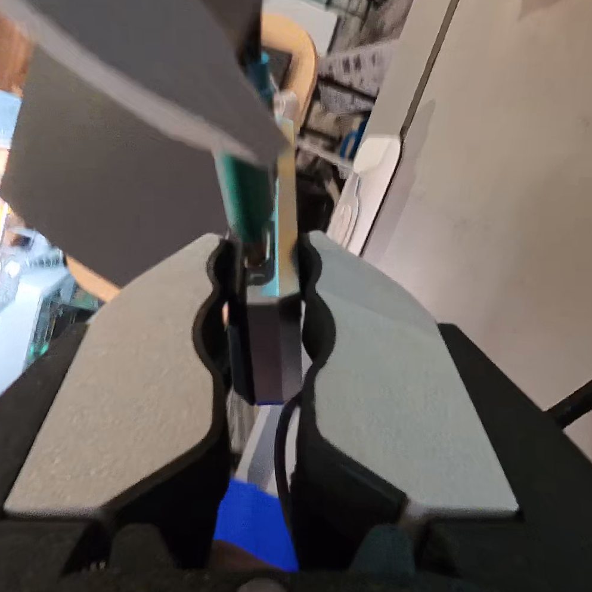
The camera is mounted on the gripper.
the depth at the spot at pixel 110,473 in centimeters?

6.6 cm

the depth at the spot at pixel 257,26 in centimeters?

8.0 cm

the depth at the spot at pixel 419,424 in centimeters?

7.6 cm

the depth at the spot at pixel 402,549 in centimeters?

6.0 cm

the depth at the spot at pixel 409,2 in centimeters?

326.4 cm

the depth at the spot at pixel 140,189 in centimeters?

50.5 cm

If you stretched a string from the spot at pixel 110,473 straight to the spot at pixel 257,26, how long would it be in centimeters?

7.4 cm

